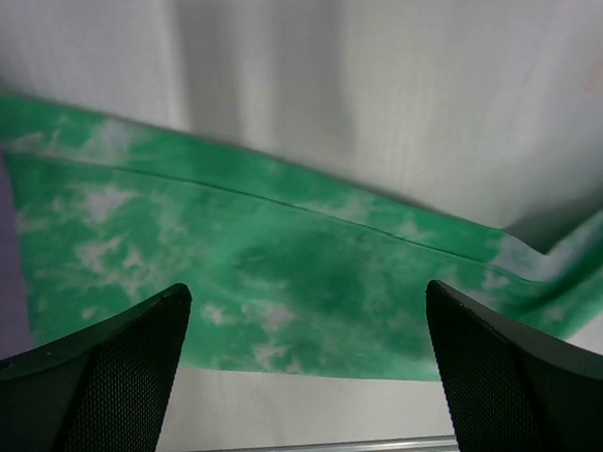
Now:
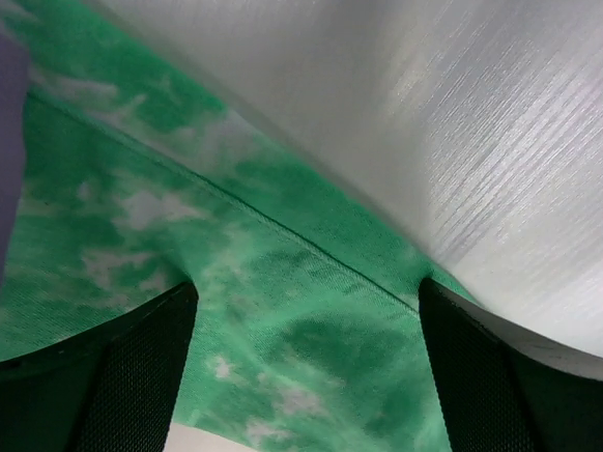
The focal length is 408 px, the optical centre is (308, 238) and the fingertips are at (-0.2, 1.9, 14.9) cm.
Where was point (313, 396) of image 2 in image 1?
[281, 306]
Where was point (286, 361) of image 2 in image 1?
[245, 285]
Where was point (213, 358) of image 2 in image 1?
[205, 308]
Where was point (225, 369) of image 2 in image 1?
[217, 314]
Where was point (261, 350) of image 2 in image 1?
[225, 285]
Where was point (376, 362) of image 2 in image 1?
[310, 259]
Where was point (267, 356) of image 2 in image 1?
[232, 287]
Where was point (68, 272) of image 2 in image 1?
[72, 266]
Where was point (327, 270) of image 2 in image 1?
[228, 200]
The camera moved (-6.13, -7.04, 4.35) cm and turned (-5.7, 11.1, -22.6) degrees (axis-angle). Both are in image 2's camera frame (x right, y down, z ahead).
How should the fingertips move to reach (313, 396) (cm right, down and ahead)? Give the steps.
Match in image 1: (281, 306)
Lens distortion: small
Corrected for the turn = (281, 306) rotated by (5.7, -11.1, 22.6) degrees = (185, 236)
Shift in y = 236 - 396 = -160 px
Pixels from centre = 236 - 238 = -2 px
Depth = (focal length × move down - pixels from centre × move ahead) / shift = (408 × (-7.04) - (-2) × 4.35) / (-160) = (-2872.32 - (-8.7)) / (-160) = -2863.62 / (-160) = 17.9 cm
Right of the camera = (x - centre x) × depth / focal length = (313 - 308) × 17.9 / 408 = 0.2 cm
Down from the camera = (y - centre y) × depth / focal length = (396 - 238) × 17.9 / 408 = 6.9 cm
From the fingertips = (right, down, depth) - fingertips = (0.2, 6.9, 17.9) - (-0.2, 1.9, 14.9) = (0.4, 5.0, 3.0) cm
If I closed now, would that point be between the fingertips? no
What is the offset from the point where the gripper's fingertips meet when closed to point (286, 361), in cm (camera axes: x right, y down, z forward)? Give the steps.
Match in image 1: (245, 285)
Lens distortion: small
Corrected for the turn = (245, 285) rotated by (5.7, -11.1, 22.6) degrees = (157, 201)
Shift in y = 201 - 361 = -160 px
Pixels from centre = 201 - 238 = -37 px
Depth = (focal length × move down - pixels from centre × move ahead) / shift = (408 × (-7.04) - (-37) × 4.35) / (-160) = (-2872.32 - (-160.95)) / (-160) = -2711.37 / (-160) = 16.9 cm
Right of the camera = (x - centre x) × depth / focal length = (286 - 308) × 16.9 / 408 = -0.9 cm
Down from the camera = (y - centre y) × depth / focal length = (361 - 238) × 16.9 / 408 = 5.1 cm
From the fingertips = (right, down, depth) - fingertips = (-0.9, 5.1, 16.9) - (-0.2, 1.9, 14.9) = (-0.7, 3.2, 2.0) cm
If I closed now, would that point be between the fingertips? no
